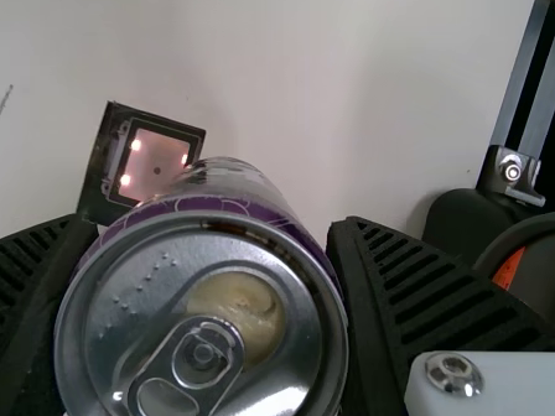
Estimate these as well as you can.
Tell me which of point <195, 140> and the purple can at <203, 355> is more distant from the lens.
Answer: Point <195, 140>.
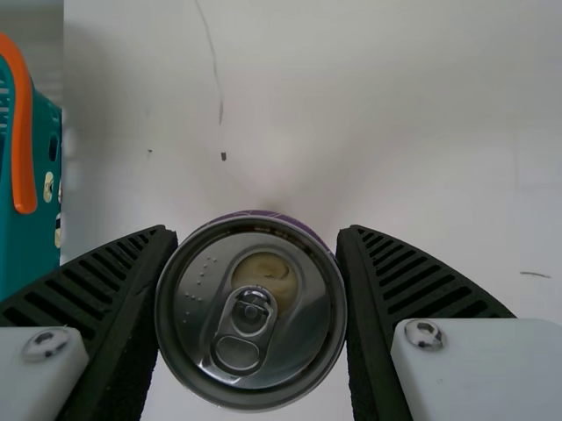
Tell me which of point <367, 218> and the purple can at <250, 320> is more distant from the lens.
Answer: Point <367, 218>.
